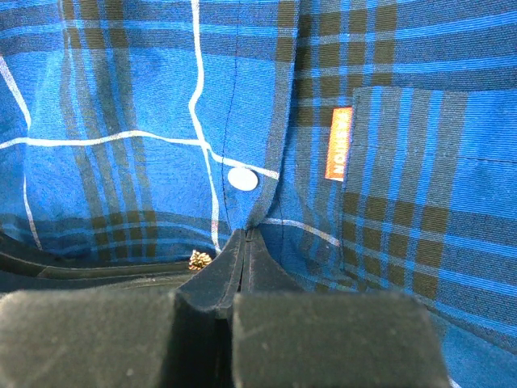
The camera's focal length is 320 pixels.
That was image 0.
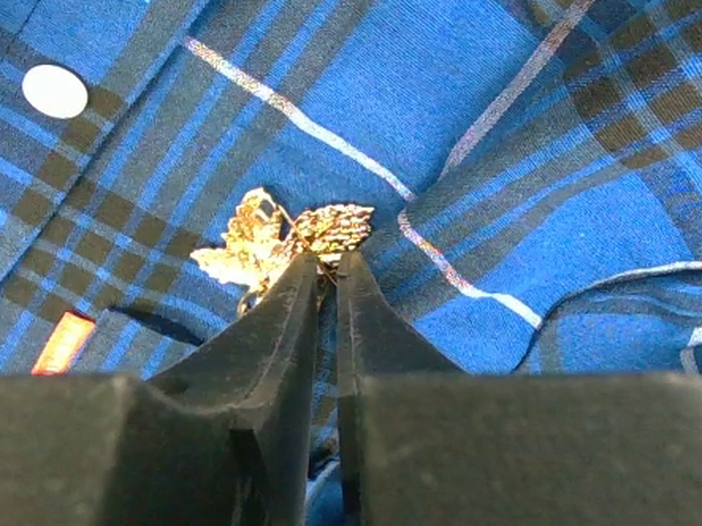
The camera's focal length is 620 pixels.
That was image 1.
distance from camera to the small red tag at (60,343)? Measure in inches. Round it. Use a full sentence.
In camera coordinates, the small red tag at (60,343) has a depth of 6 inches.

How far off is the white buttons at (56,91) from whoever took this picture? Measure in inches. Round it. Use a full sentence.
The range from the camera to the white buttons at (56,91) is 5 inches.

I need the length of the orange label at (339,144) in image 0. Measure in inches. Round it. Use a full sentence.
The estimate for the length of the orange label at (339,144) in image 0 is 1 inch.

